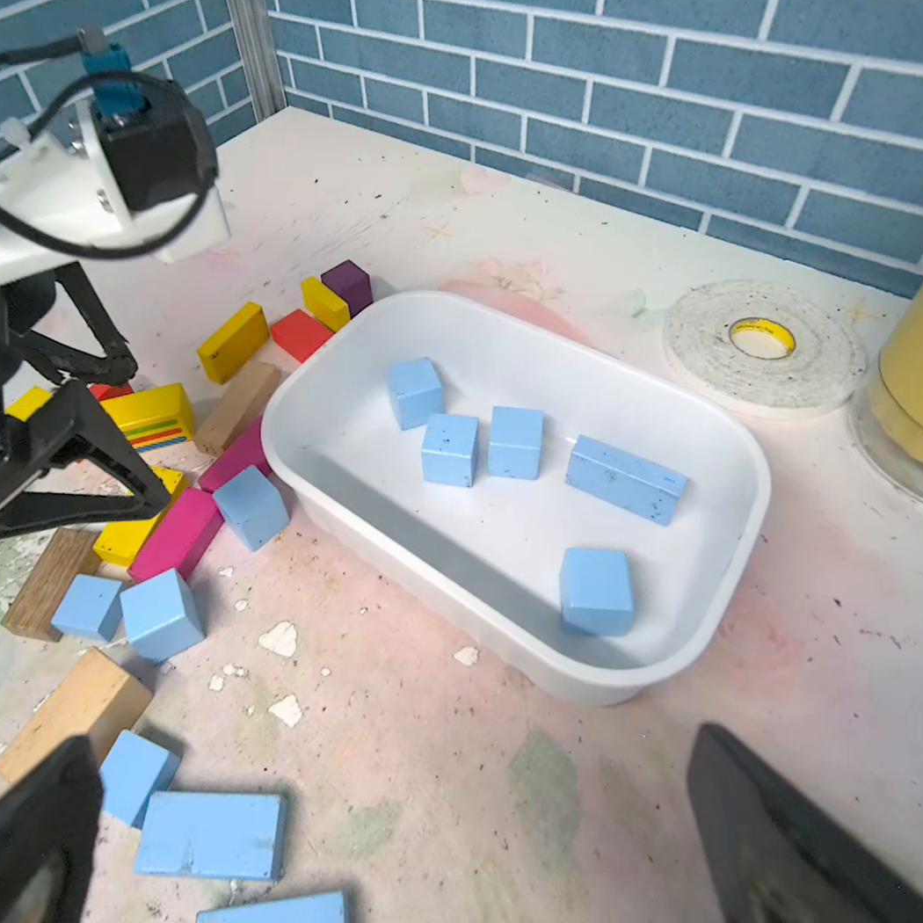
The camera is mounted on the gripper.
how should the end effector move to reach the blue block seen at (209, 837), relative to itself
In inches, please.
It's 3.0 in to the left, 7.2 in down and 3.6 in forward.
How far to the left or right of where the gripper is pointing is the white plastic oblong tray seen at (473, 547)? In inches, please.
Roughly 2.1 in to the right.
What's the approach-axis offset to the blue cube seen at (596, 587) from the fingertips? In inches, please.
6.5 in in the pointing direction.
Should the jaws be shifted right to match up with the tape roll? Yes or no?
yes
Am I to the right of the blue cube seen at (596, 587), meaning I should slide left? Yes or no?
no
